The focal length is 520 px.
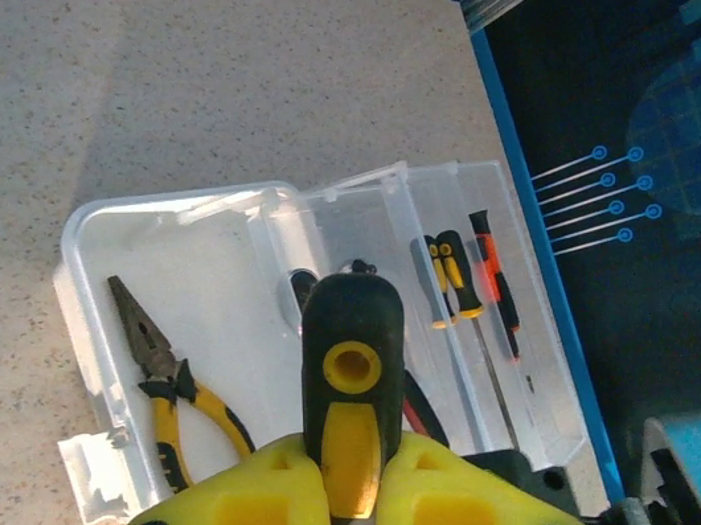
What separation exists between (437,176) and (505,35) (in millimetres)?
482

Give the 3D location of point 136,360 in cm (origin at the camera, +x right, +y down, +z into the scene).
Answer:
(-13.0, 5.9, 30.8)

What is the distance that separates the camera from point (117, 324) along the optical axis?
30.9cm

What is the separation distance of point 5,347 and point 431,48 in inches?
21.67

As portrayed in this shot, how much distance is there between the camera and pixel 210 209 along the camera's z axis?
30.0 cm

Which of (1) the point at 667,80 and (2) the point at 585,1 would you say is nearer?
(1) the point at 667,80

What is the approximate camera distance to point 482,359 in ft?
1.160

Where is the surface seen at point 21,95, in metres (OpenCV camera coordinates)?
(-0.200, -0.101, 0.311)

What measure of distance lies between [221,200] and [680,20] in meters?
0.578

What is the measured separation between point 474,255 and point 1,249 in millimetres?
295

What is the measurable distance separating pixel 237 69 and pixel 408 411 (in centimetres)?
30.2

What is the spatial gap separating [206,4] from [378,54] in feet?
0.659

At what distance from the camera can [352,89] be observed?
0.514 m

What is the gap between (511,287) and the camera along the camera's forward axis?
0.393 metres

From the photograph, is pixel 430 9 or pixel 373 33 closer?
pixel 373 33

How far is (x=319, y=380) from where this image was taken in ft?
0.250

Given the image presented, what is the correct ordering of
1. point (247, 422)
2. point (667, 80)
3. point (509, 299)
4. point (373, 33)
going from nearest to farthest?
point (247, 422), point (509, 299), point (373, 33), point (667, 80)

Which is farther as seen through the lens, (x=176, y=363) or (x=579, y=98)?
(x=579, y=98)

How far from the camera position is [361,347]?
74 mm

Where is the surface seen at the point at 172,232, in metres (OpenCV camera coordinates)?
(-0.120, -0.020, 0.348)

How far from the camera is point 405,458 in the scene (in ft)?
0.264

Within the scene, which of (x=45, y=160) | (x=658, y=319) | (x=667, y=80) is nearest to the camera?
(x=45, y=160)

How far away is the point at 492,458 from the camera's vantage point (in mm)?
155
